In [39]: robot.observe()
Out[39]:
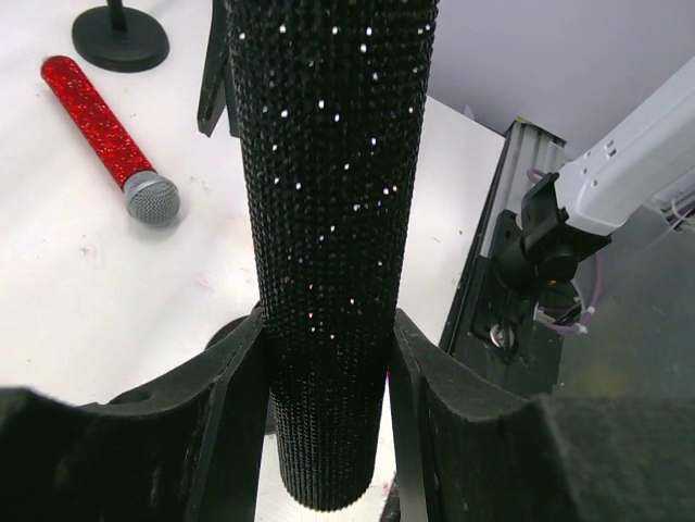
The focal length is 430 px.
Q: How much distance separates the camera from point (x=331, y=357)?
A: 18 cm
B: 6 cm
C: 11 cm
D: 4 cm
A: C
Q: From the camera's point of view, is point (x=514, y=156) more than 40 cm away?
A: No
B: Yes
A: B
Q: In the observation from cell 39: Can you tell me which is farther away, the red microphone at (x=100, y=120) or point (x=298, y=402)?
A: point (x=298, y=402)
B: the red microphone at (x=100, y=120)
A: B
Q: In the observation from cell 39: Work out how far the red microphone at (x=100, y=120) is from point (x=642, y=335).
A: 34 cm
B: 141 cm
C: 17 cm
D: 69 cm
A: D
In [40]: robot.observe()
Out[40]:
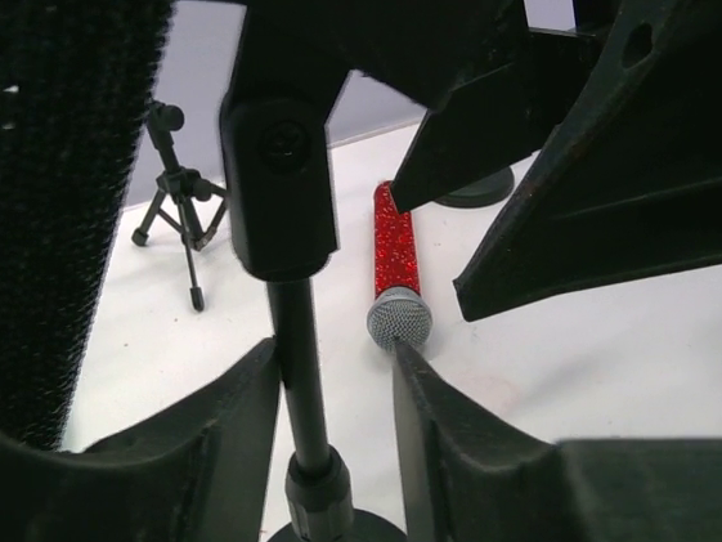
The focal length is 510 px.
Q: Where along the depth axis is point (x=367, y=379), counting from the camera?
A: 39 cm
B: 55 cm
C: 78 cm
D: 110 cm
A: A
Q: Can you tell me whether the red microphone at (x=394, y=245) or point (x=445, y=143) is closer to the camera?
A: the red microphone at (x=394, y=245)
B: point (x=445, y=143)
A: B
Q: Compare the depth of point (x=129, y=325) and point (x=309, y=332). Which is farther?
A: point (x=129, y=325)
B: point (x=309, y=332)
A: A
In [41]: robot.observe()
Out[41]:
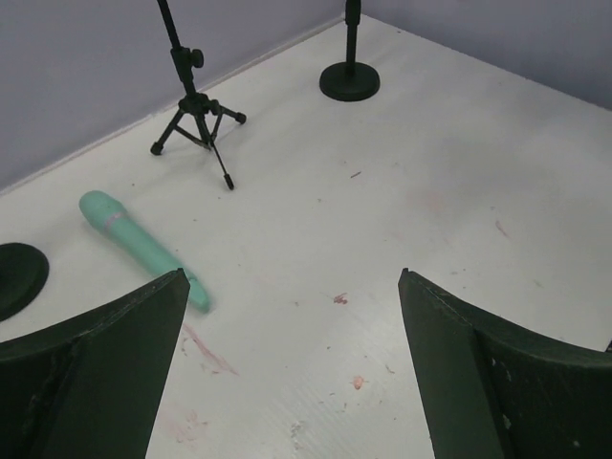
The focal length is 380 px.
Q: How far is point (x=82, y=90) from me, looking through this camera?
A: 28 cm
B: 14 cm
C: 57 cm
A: C
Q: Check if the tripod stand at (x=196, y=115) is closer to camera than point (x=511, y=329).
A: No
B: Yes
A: A
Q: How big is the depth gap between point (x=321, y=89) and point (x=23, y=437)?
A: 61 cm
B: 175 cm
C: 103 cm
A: A
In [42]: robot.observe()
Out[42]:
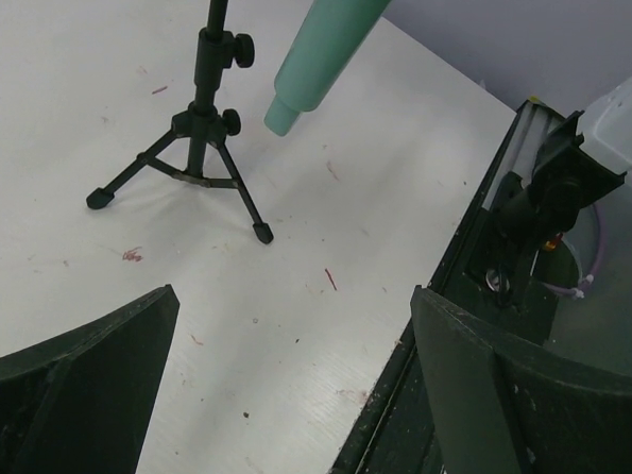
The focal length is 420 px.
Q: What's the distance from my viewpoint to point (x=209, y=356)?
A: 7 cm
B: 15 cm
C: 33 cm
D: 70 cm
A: C
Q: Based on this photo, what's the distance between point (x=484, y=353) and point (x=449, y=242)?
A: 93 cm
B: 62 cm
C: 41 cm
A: C
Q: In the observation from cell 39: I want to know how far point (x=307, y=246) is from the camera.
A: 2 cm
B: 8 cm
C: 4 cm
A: B
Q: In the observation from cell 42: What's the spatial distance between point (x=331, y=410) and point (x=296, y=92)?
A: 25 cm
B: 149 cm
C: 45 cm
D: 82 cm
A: A
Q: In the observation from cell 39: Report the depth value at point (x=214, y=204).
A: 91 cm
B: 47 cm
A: B
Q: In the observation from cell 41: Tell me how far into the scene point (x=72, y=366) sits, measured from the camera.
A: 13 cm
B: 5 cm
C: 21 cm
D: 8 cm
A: D
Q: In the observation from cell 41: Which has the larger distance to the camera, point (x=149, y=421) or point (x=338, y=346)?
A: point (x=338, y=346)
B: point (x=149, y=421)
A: A
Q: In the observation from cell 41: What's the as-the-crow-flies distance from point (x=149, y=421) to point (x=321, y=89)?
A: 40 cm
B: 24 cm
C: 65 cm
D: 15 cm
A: C
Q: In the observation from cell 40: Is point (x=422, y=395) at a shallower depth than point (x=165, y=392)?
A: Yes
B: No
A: A
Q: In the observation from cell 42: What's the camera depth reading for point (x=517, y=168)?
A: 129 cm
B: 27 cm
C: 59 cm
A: C
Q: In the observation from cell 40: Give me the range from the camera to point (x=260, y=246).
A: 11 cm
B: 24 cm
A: A
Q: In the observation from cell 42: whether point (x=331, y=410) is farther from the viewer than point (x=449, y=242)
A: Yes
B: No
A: B
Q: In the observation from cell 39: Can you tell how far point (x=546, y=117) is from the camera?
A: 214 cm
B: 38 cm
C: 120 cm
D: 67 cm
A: D
